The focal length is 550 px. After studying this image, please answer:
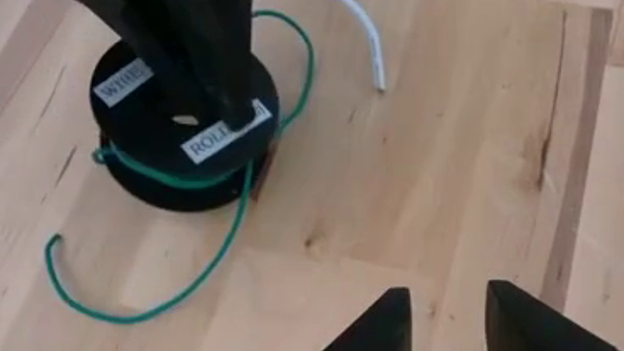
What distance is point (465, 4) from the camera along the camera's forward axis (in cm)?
25.5

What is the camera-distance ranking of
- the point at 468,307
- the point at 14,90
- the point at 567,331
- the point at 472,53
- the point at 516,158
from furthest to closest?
1. the point at 14,90
2. the point at 472,53
3. the point at 516,158
4. the point at 468,307
5. the point at 567,331

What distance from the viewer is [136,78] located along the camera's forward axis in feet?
0.718

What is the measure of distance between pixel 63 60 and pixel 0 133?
47 mm

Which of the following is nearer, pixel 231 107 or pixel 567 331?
pixel 567 331

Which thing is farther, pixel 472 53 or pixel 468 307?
pixel 472 53

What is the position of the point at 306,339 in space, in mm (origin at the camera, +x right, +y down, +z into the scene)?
(-2, 62, 206)

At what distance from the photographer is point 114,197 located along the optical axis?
0.259 meters

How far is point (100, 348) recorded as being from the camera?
0.747 feet

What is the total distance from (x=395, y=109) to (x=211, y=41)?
0.279ft

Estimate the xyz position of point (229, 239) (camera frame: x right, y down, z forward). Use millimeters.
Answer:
(-33, 27, 234)

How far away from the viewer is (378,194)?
22.4cm

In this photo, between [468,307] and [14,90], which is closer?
[468,307]

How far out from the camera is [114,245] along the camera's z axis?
0.247 m

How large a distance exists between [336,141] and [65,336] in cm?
13.6

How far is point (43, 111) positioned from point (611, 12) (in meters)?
0.273

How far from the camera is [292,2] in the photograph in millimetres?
284

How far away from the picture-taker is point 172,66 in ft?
0.677

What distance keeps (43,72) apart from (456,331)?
0.800ft

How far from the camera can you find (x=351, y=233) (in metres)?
0.220

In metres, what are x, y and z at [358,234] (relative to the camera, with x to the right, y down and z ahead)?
(0.019, 0.024, 0.219)

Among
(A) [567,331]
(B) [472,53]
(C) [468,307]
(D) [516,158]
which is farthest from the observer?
(B) [472,53]

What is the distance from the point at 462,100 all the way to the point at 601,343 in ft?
0.569
